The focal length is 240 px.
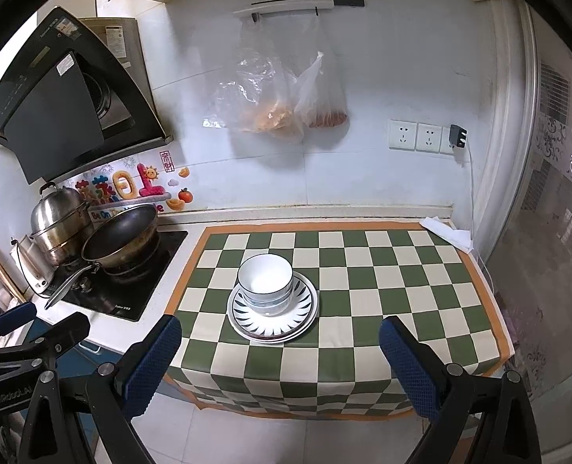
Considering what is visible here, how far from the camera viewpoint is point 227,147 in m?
0.712

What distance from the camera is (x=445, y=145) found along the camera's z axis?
61.1 cm

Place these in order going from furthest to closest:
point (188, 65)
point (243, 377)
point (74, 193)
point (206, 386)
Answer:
point (74, 193) > point (188, 65) > point (206, 386) > point (243, 377)

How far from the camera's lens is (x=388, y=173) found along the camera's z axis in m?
0.713

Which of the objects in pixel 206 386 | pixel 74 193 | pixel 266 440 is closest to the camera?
pixel 206 386

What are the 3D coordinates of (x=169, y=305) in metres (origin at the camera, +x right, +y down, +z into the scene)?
(-0.311, 0.193, 0.578)

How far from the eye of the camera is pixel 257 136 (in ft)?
2.248

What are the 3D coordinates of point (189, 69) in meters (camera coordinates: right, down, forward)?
(-0.271, -0.477, 0.549)

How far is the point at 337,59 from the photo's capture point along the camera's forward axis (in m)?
0.512

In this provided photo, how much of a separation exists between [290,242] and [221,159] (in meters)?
0.345

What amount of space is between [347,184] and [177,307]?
624 mm

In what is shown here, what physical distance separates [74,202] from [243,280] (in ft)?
2.580

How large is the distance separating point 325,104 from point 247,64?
21.5 cm

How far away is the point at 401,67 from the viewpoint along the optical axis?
497 mm

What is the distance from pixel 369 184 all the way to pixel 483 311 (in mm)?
520

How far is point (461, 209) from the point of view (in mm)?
728

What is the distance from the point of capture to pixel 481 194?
58.8 centimetres

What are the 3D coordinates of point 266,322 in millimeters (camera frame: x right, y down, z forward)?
(-40, 194, 493)

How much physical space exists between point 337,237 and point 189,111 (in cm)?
60.0

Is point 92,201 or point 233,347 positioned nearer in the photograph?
point 233,347

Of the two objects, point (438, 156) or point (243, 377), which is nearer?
point (243, 377)

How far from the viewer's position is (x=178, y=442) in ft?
2.547
